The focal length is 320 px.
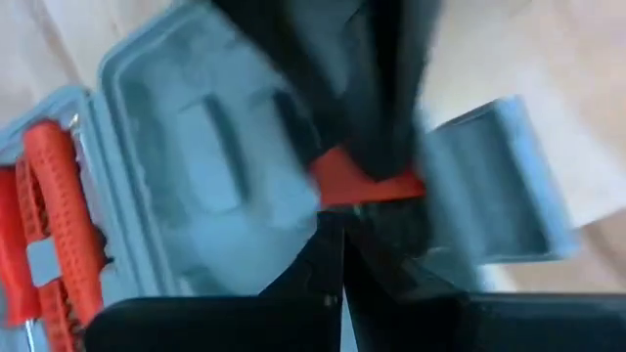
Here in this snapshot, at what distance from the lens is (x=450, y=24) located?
109mm

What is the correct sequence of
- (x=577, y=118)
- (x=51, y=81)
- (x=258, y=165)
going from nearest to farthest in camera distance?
(x=577, y=118), (x=258, y=165), (x=51, y=81)

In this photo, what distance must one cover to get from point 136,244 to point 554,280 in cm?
16.5

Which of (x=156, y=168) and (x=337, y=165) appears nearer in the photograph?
(x=337, y=165)

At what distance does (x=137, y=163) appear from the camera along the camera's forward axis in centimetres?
15.4

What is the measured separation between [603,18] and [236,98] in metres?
0.134

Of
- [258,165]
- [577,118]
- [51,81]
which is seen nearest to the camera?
[577,118]

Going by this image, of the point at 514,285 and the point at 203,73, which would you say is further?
the point at 203,73

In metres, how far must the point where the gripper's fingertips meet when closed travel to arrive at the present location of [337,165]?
0.023

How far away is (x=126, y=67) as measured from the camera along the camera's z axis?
15.0cm

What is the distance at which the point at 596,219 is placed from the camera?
0.096 metres

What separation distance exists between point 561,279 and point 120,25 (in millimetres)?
226

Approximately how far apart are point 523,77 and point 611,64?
0.072 ft

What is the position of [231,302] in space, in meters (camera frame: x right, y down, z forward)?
(-0.009, 0.014, 0.035)

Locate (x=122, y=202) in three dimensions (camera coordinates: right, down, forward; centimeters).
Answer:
(-8.9, 1.2, 14.8)

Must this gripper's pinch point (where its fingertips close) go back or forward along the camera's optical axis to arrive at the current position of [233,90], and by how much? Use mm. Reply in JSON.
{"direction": "forward", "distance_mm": 39}

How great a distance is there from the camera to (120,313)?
0.033 metres

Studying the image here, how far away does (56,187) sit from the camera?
0.166 meters

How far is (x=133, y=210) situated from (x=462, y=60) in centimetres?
15.1

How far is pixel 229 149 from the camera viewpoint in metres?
0.146

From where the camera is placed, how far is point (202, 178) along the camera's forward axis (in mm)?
151

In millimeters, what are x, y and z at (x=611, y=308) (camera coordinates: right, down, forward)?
(32, 14, 34)

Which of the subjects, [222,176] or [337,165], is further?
[222,176]

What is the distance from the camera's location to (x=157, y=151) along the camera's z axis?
0.157 metres

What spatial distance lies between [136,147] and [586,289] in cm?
18.7

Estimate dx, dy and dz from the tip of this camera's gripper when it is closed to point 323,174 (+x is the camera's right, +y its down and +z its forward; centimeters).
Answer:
(-0.7, -1.9, 0.6)

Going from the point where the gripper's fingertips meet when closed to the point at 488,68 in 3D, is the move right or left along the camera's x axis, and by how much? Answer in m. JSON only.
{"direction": "right", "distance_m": 0.048}
